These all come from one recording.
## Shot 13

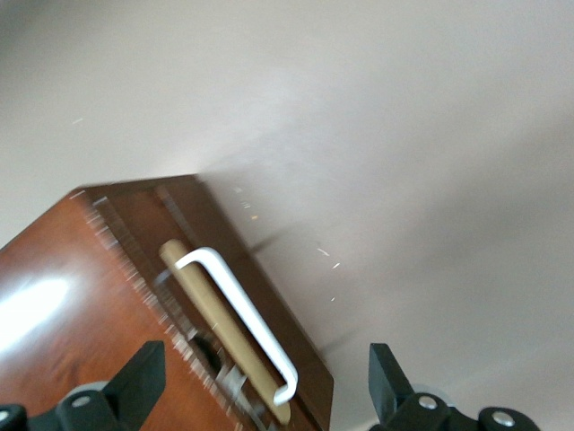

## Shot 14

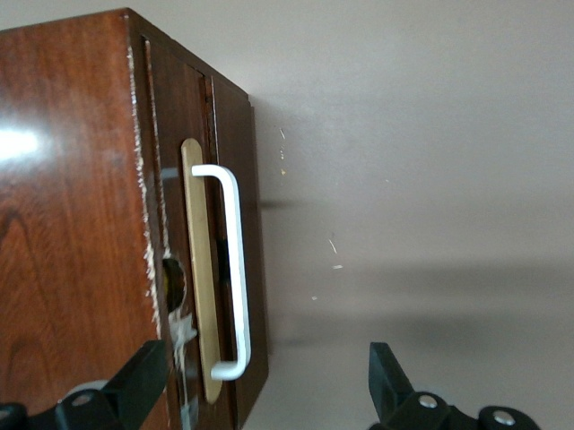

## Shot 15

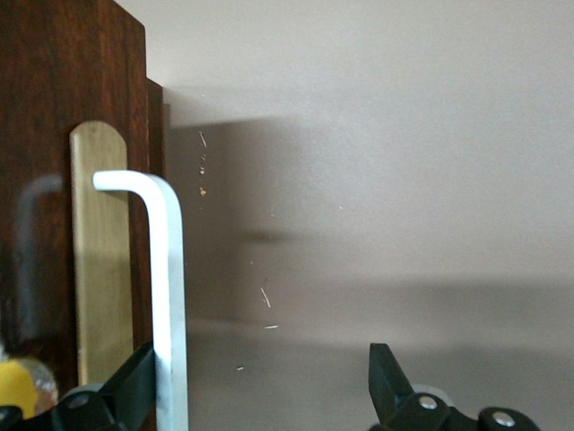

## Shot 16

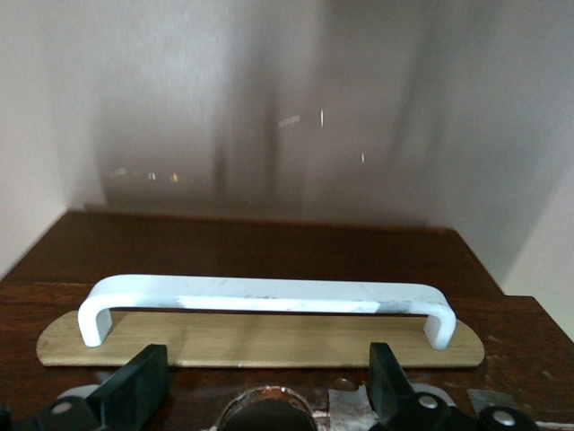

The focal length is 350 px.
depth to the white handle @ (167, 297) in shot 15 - 13.5 cm.
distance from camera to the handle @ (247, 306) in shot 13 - 31.3 cm.
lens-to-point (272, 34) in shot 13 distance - 41.8 cm.
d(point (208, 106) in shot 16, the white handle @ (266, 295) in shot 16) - 15.9 cm.
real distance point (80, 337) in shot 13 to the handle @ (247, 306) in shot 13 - 14.1 cm.
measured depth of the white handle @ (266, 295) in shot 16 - 15.1 cm.
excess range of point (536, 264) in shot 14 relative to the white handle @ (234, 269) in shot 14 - 9.9 cm.
